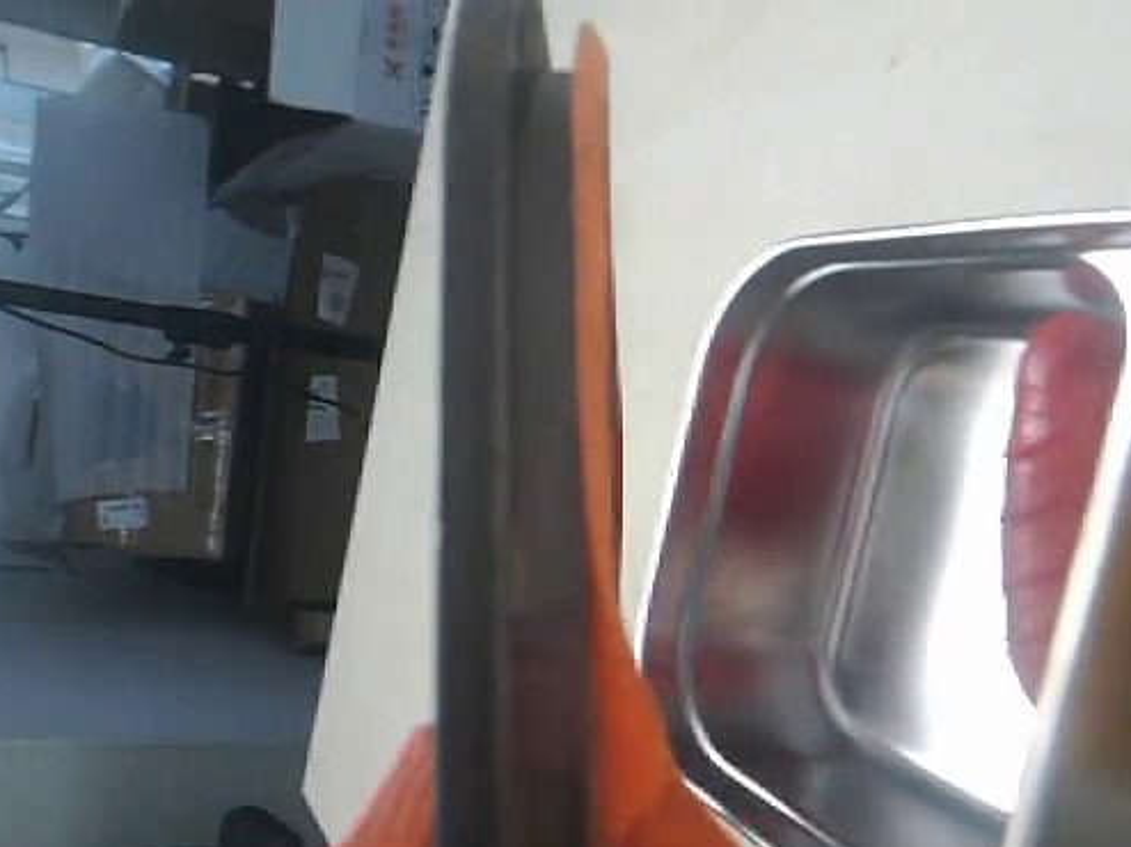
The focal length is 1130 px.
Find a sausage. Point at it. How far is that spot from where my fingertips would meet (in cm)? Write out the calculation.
Where the fingertips would meet: at (536, 818), depth ~ 12.0 cm
Sausage: at (1077, 349), depth ~ 25.1 cm
Forward = object depth - fingertip depth = 25.1 - 12.0 = 13.1 cm
Right of the fingertips ~ 12.1 cm
Down from the fingertips ~ -6.7 cm
Total distance = sqrt(forward**2 + right**2 + down**2) = sqrt(13.1**2 + 12.1**2 + (-6.7)**2) = 19.1 cm
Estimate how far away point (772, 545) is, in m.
0.345
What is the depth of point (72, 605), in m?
2.150
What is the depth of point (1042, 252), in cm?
23.5
